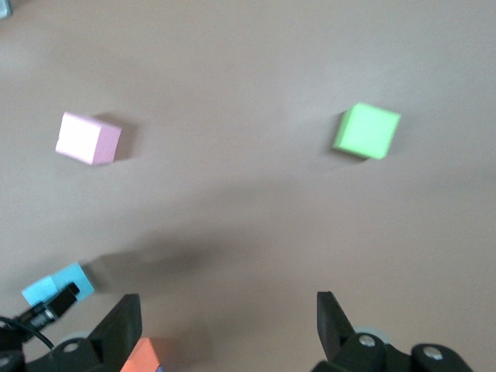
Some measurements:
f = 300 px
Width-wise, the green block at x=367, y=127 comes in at 8 centimetres.
